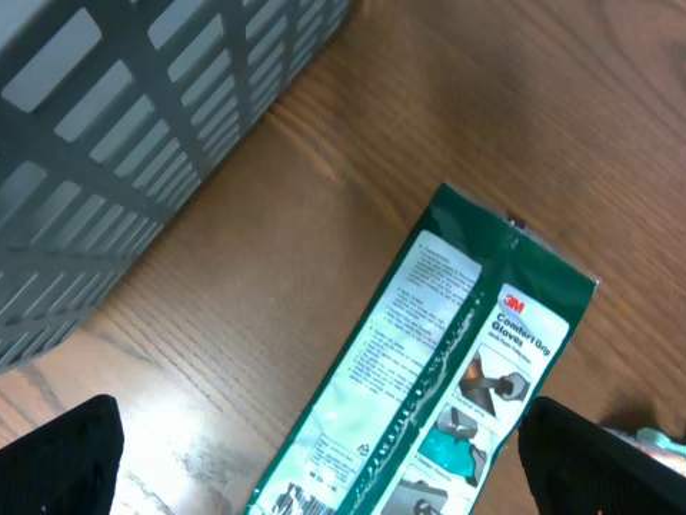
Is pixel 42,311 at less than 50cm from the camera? Yes
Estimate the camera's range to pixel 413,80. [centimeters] 35.7cm
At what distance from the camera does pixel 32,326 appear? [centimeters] 21.1cm
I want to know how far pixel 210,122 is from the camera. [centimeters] 21.4cm
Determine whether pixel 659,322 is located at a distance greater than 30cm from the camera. Yes
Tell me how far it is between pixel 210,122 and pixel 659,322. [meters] 0.352m
